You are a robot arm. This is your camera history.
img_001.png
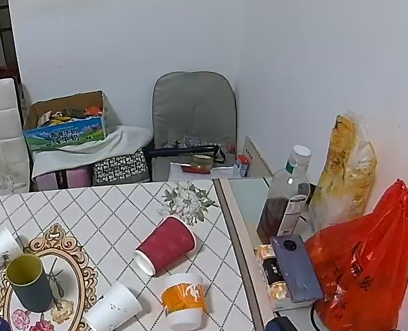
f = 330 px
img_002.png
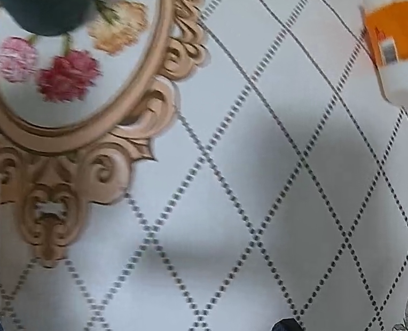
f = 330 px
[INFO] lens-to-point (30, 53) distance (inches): 9.2
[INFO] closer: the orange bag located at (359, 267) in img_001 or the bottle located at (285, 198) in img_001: orange bag
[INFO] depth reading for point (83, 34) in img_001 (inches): 49.0
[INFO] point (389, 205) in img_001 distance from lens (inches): 19.4
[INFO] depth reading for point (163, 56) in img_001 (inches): 54.3
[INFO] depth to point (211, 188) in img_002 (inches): 8.7
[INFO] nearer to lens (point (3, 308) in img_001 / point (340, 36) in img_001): point (3, 308) in img_001
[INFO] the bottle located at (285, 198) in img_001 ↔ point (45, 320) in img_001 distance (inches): 20.2
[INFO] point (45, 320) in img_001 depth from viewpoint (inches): 19.2
